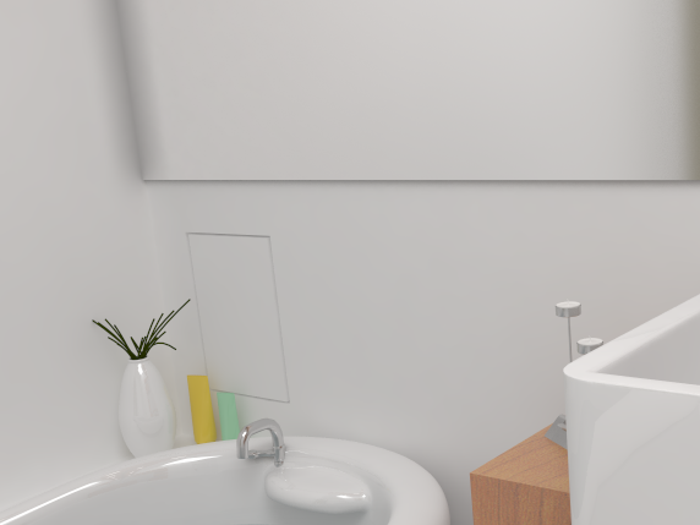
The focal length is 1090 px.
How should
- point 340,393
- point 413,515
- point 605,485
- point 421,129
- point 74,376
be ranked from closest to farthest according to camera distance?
point 605,485
point 413,515
point 421,129
point 340,393
point 74,376

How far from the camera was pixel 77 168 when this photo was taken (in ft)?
7.08

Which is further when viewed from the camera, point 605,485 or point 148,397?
point 148,397

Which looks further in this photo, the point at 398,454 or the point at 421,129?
the point at 398,454

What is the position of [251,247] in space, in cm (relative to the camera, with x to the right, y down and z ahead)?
(-19, -3, 211)

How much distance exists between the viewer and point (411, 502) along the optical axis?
167 cm

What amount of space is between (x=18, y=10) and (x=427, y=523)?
3.92 ft

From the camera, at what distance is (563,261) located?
1.66m

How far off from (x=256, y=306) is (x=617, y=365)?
1.14 meters

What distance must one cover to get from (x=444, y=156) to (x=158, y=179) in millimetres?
724

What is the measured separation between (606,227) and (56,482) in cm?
120

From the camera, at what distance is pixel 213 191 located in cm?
215

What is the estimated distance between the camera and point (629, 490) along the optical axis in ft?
3.35

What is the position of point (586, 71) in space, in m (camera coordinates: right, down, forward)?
(0.34, -0.27, 1.56)

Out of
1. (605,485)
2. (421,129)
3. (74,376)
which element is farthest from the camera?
(74,376)

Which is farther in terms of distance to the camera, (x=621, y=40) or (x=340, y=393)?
(x=340, y=393)

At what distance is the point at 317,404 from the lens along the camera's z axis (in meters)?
2.08

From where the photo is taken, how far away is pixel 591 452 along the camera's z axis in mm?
1040

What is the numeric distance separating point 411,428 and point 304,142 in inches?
21.5

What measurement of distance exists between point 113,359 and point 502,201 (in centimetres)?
94

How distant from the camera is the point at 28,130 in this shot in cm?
208

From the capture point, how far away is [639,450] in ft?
3.29

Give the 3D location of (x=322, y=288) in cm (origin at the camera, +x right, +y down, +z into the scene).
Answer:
(-5, 5, 201)
